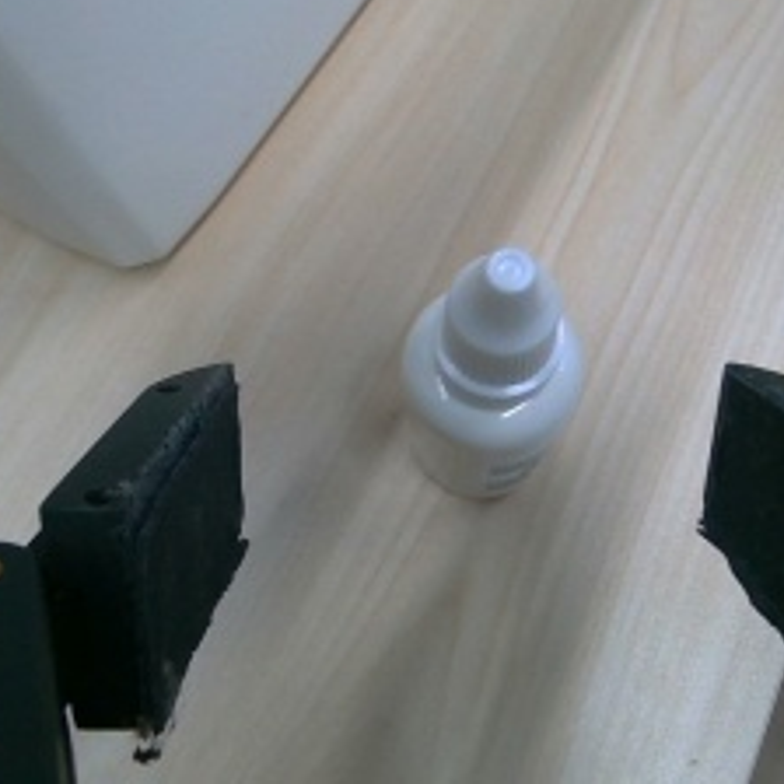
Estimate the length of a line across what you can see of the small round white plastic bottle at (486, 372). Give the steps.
True size ≈ 3.1 cm
Edges: (424, 310), (553, 439)
Size in pixels = √((553 - 424)² + (439 - 310)²) = 182 px
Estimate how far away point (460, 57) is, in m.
0.211
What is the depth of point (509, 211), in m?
0.195
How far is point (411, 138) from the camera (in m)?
0.203
